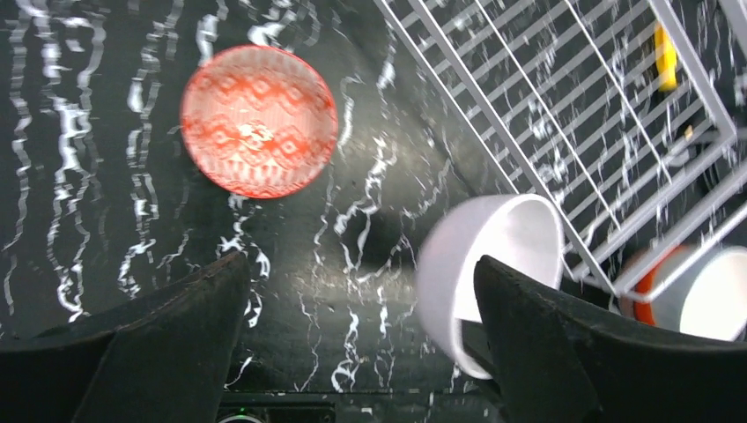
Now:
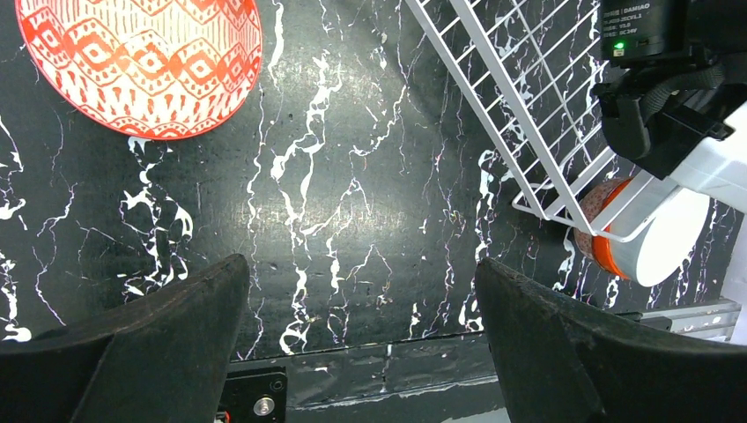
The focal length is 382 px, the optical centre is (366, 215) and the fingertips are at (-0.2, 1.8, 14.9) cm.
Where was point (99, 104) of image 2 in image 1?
[219, 172]
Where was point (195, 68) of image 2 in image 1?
[285, 146]
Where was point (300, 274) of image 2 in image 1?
[353, 317]
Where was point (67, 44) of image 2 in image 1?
[205, 132]
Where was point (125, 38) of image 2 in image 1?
[241, 126]
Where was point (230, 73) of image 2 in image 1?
[310, 151]
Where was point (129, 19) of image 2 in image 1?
[244, 114]
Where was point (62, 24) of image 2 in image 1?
[204, 119]
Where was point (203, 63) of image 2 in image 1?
[291, 143]
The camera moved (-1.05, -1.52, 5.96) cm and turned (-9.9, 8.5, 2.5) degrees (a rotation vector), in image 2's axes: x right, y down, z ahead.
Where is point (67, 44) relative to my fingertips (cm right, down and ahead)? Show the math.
Match in image 1: (205, 132)
Lens distortion: small
With the camera's turn undone = (205, 132) rotated by (9.9, -8.5, -2.5) degrees = (116, 59)
Disparity in x = 116 − 67 = 49 px
Pixels from centre = 116 − 366 = -250 px
Depth = (focal length × move right − pixels from centre × move ahead) / disparity = (382 × (-1.05) − (-250) × 5.96) / 49 = (-401.1 − (-1490)) / 49 = 1088.9 / 49 = 22.2 cm
Right of the camera ≈ -17.7 cm
Down from the camera ≈ -10.1 cm
From the fingertips = (right, down, depth) − fingertips = (-17.7, -10.1, 22.2) − (-0.2, 1.8, 14.9) = (-17.5, -11.9, 7.3) cm
Between the fingers? no
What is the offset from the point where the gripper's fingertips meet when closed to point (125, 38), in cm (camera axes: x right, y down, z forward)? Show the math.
Match in image 1: (241, 126)
Lens distortion: small, but there's too little parallax to triangulate reliably
Depth by eye ≈ 23.8 cm
Right of the camera ≈ -15.3 cm
Down from the camera ≈ -11.2 cm
From the fingertips = (right, down, depth) − fingertips = (-15.3, -11.2, 23.8) − (-0.2, 1.8, 14.9) = (-15.1, -13.0, 8.9) cm
Between the fingers? no
